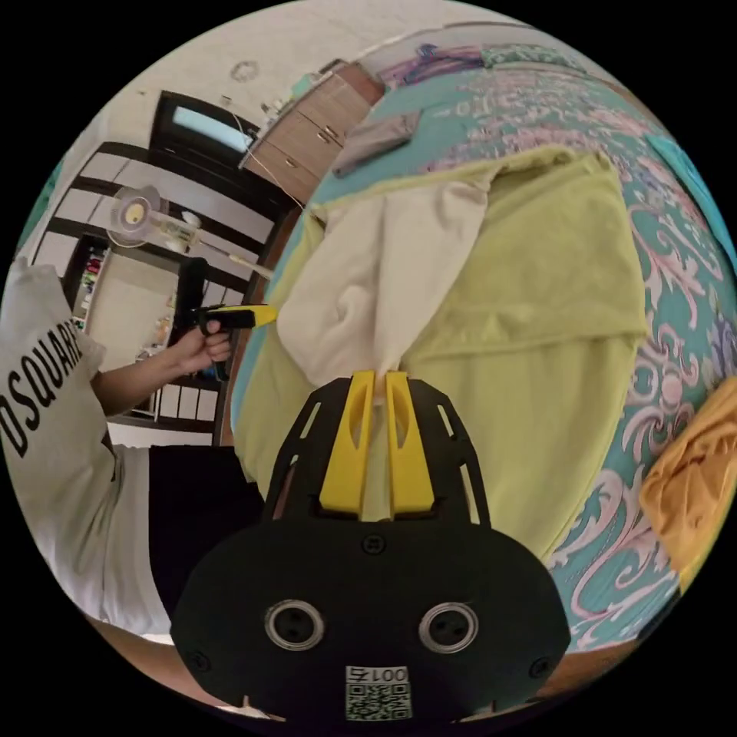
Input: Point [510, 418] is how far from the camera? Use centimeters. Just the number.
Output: 14.0
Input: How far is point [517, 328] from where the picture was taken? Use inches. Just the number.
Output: 5.6
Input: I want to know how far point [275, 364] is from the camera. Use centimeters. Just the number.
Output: 31.5
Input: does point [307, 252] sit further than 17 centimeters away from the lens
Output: yes
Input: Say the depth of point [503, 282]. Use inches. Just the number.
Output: 6.2
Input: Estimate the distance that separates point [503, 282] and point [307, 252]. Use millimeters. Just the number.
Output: 345
